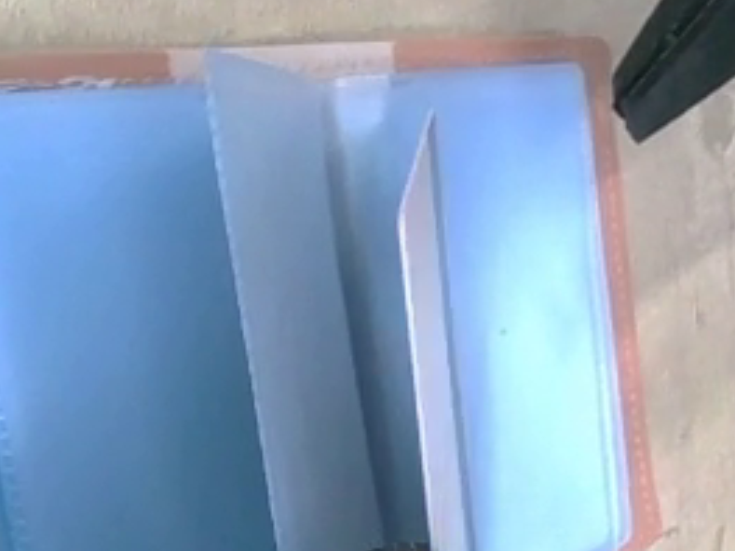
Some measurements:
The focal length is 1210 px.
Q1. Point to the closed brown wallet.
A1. I can't spot any closed brown wallet.

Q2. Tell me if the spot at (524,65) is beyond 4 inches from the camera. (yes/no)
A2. yes

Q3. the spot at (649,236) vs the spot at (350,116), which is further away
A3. the spot at (649,236)

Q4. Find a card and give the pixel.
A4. (417,334)

